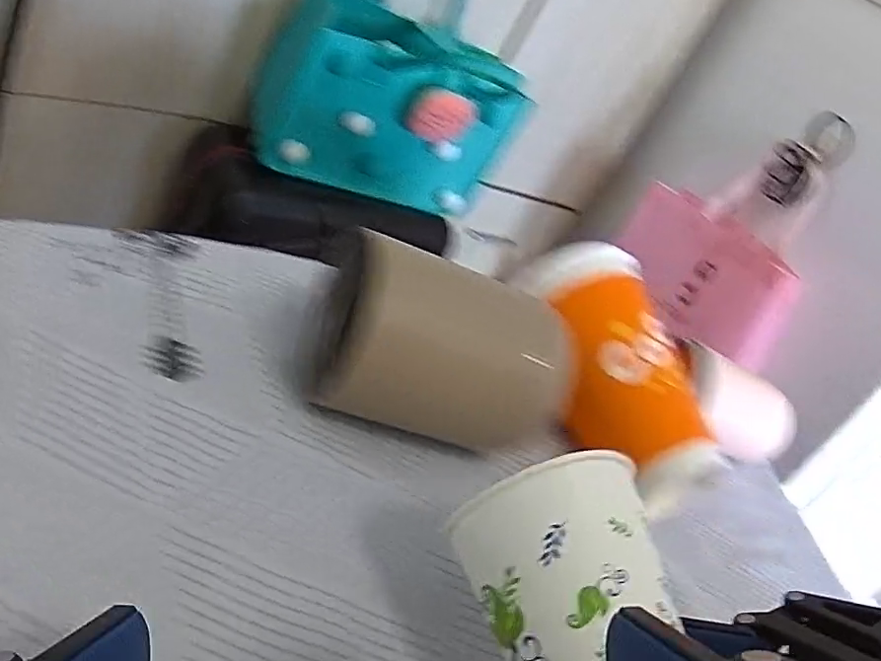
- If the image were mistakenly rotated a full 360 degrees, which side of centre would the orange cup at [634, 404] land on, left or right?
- Right.
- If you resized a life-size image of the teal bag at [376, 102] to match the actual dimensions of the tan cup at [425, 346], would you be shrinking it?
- Yes.
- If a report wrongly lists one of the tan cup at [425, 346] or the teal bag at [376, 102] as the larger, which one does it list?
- The tan cup.
